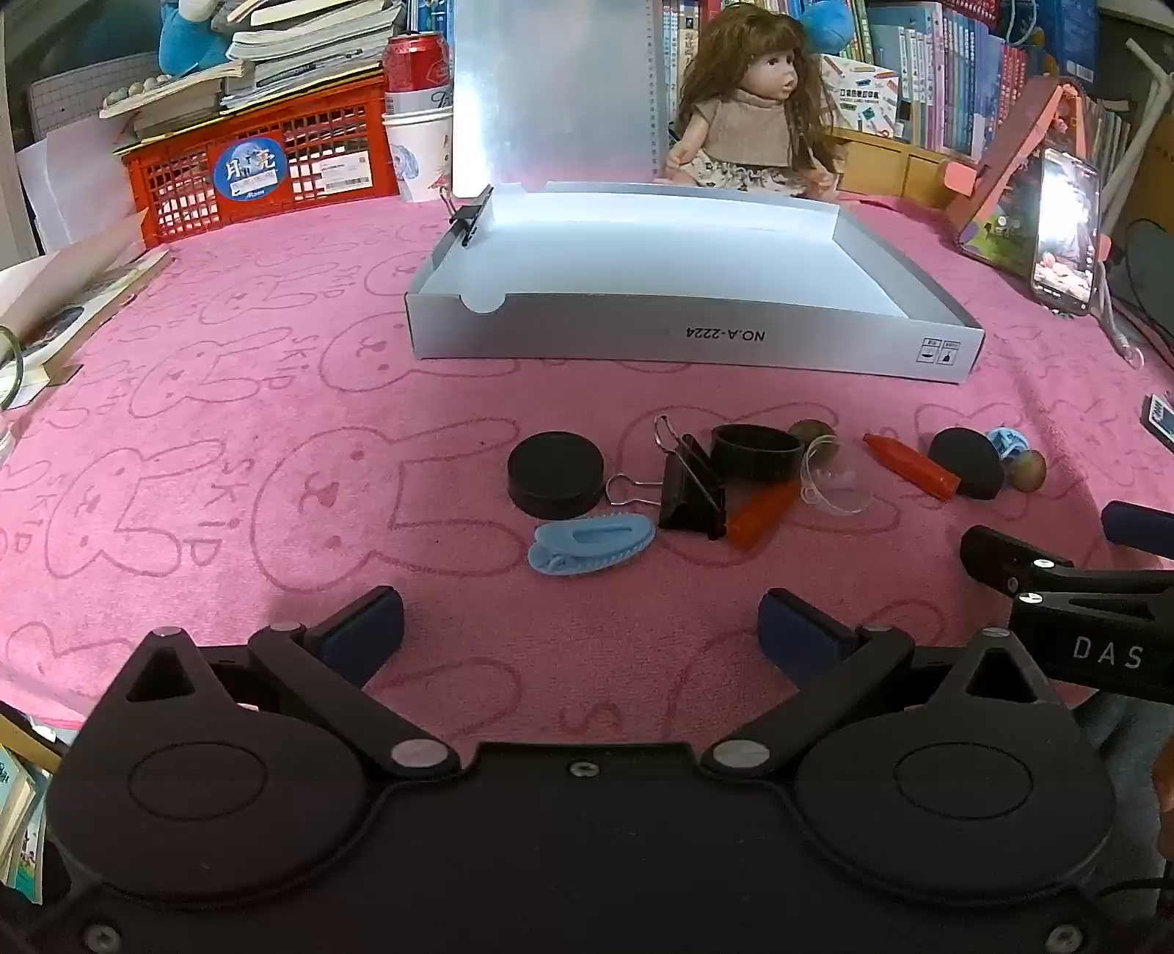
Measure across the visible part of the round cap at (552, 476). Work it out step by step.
Physical size ~ 3.3 cm
Opposite edges: (507, 476), (604, 476)
Size in the image = 604 - 507 = 97 px
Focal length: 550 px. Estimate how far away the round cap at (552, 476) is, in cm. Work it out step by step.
Depth = focal length * physical size / size in the image = 550 * 3.3 / 97 = 18.7 cm
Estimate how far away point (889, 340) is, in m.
0.240
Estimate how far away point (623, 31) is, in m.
0.456
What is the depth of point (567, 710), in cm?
13.6
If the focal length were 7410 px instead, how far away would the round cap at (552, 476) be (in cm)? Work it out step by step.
Depth = focal length * physical size / size in the image = 7410 * 3.3 / 97 = 252.1 cm
